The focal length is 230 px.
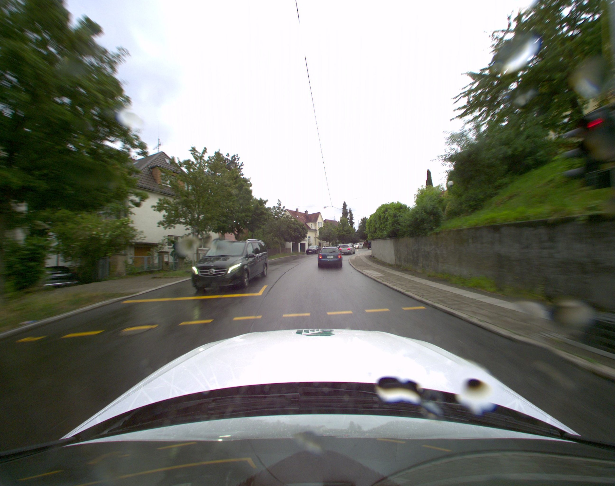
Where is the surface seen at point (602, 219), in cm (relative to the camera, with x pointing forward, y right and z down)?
(441, 557, -42)

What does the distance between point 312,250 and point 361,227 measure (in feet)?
103

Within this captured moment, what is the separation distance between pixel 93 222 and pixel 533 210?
20681 millimetres

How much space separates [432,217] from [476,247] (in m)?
3.10

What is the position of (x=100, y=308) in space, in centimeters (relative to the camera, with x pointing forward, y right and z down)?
(641, -587, 185)

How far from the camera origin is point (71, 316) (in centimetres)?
560

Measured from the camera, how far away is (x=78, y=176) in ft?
23.0

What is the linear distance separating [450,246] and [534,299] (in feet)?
10.9

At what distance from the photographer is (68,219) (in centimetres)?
1407

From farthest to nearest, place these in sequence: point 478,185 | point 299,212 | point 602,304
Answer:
point 299,212, point 478,185, point 602,304

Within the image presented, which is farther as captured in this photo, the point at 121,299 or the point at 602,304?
the point at 121,299

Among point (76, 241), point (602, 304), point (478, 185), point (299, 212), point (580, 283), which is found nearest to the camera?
point (602, 304)

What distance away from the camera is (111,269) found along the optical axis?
12751mm

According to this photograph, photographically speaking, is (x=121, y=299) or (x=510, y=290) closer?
(x=510, y=290)

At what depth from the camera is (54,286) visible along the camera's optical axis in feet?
30.8

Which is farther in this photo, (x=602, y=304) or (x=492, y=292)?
(x=492, y=292)

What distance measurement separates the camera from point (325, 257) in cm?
1531

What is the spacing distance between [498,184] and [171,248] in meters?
24.3

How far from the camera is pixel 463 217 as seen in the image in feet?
32.1

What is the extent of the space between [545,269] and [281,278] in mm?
9007

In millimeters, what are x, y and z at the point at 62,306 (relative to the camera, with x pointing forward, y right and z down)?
(6092, -6611, 1685)

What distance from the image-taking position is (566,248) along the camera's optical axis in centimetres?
495

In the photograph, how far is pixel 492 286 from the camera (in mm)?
6680
